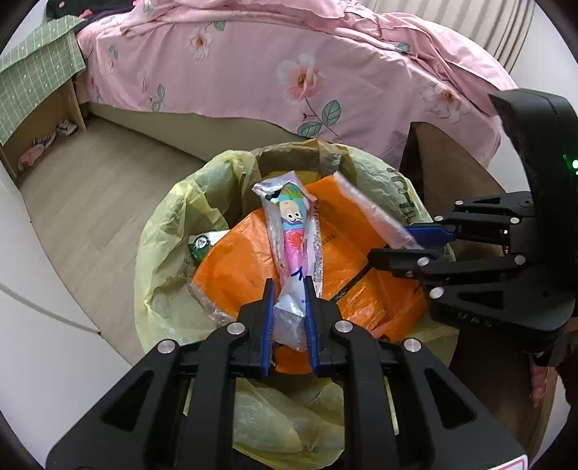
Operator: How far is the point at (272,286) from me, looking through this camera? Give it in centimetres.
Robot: 11
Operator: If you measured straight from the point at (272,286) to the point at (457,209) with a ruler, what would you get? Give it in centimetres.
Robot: 15
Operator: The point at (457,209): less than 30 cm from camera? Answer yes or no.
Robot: Yes.
